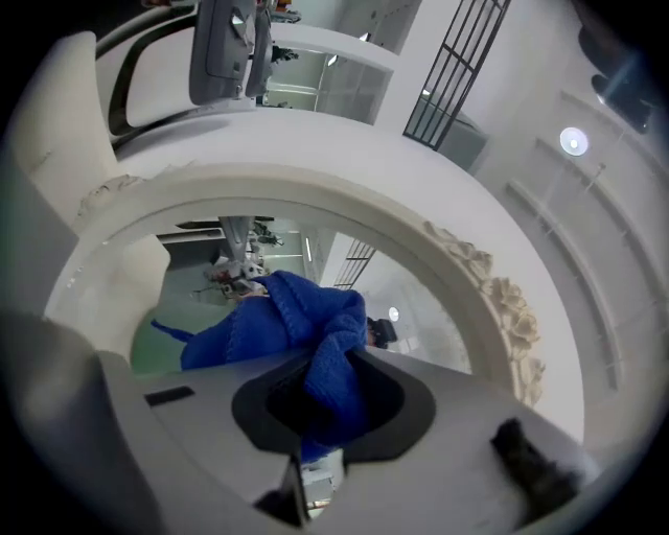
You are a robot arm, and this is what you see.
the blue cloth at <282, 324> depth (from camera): 10 centimeters
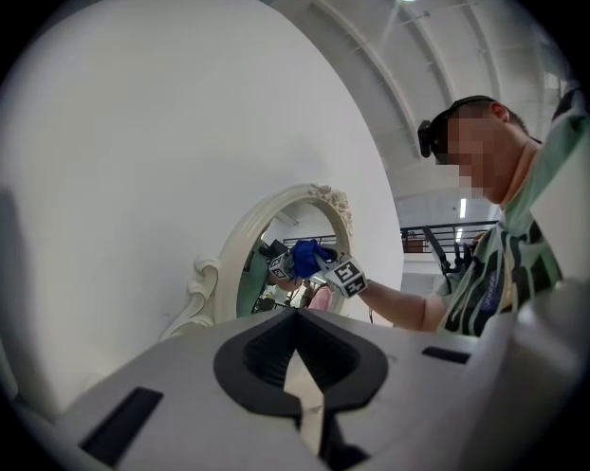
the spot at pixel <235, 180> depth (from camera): 34 centimeters
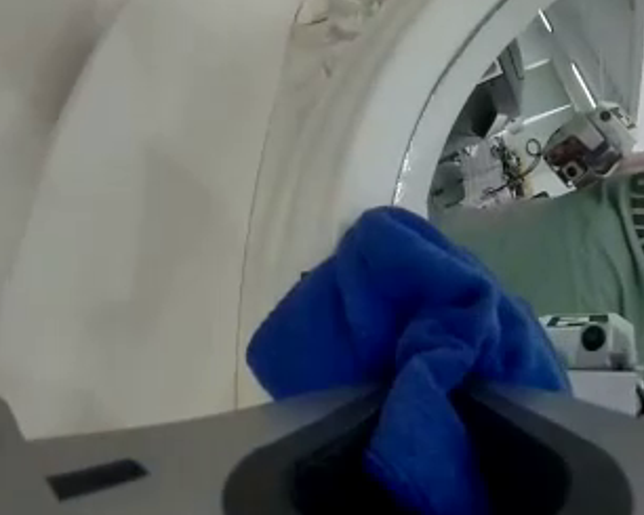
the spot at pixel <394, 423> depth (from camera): 8 centimeters
